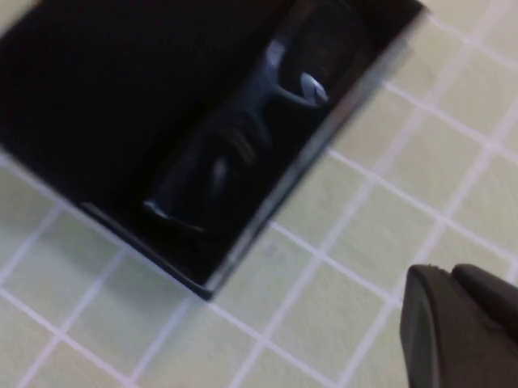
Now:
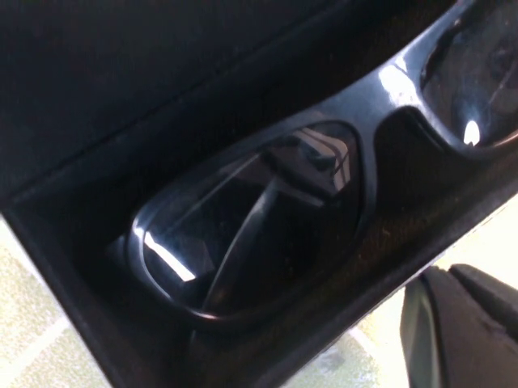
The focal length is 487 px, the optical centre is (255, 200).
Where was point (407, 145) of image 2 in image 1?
[270, 106]
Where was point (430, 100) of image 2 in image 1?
[277, 81]
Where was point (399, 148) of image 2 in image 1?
[266, 108]
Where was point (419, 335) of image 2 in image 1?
on the gripper
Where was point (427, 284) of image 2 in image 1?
on the gripper
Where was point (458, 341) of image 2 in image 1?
on the gripper
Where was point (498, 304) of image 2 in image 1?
on the gripper
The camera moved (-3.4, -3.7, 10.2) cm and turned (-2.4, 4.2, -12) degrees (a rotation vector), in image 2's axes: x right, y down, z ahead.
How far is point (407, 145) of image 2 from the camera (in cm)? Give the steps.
Same point in image 1: (270, 106)
Lens distortion: small
Corrected for the turn = (270, 106) rotated by (2.4, -4.2, 12) degrees = (256, 86)
Shift in x = 256 - 407 = -151 px
Pixels from centre = 256 - 255 = 1 px
Depth = (focal length × move right - pixels from centre × move ahead) / shift = (487 × (-3.4) - 1 × 10.2) / (-151) = (-1655.8 - 10.2) / (-151) = -1666 / (-151) = 11.0 cm
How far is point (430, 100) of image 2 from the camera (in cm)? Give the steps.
Same point in image 1: (277, 81)
Lens distortion: small
Corrected for the turn = (277, 81) rotated by (2.4, -4.2, 12) degrees = (268, 63)
Shift in x = 268 - 430 = -162 px
Pixels from centre = 268 - 255 = 13 px
Depth = (focal length × move right - pixels from centre × move ahead) / shift = (487 × (-3.4) - 13 × 10.2) / (-162) = (-1655.8 - 132.6) / (-162) = -1788.4 / (-162) = 11.0 cm
